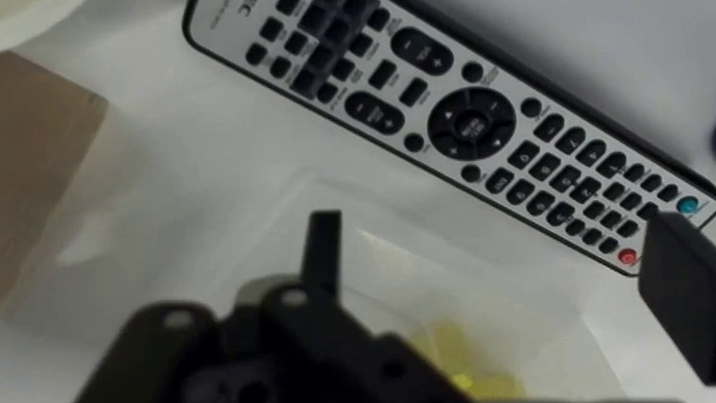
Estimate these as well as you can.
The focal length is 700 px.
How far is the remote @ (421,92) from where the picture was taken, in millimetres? 232
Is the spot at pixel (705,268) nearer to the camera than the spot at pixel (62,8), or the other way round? spot at pixel (705,268)
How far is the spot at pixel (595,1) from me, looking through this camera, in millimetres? 236
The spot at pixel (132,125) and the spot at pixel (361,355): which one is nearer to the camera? spot at pixel (361,355)
